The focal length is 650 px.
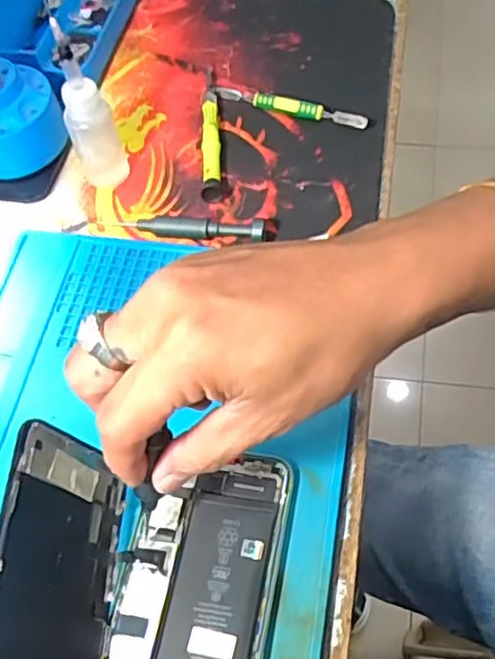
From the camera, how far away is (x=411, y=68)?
1683mm

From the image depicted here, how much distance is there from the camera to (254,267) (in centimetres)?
24.0

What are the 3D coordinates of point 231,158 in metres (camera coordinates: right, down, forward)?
(-0.010, -0.119, 0.469)

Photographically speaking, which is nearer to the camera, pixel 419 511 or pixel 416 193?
pixel 419 511

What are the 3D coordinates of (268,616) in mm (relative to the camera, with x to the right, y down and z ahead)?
(10, 137, 296)

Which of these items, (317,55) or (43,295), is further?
(317,55)

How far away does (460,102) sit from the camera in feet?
5.760

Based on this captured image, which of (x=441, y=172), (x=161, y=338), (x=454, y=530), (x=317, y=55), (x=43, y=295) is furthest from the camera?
(x=441, y=172)

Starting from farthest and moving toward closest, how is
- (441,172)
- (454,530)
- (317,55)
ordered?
(441,172)
(317,55)
(454,530)

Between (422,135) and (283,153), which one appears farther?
(422,135)

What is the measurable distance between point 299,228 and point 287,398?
22.2 cm

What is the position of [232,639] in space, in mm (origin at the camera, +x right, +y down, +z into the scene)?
(-7, 144, 290)

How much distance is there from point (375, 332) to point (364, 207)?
0.738ft

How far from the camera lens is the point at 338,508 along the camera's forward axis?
332 millimetres

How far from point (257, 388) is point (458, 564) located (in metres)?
0.329

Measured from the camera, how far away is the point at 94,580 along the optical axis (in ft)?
0.976

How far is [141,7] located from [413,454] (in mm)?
436

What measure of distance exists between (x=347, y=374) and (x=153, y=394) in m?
0.070

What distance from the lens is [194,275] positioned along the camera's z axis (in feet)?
0.776

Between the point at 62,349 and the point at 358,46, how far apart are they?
336 millimetres

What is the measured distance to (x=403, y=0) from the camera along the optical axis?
0.561 metres

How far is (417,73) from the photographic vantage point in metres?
1.697

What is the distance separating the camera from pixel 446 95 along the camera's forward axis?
1.745 meters
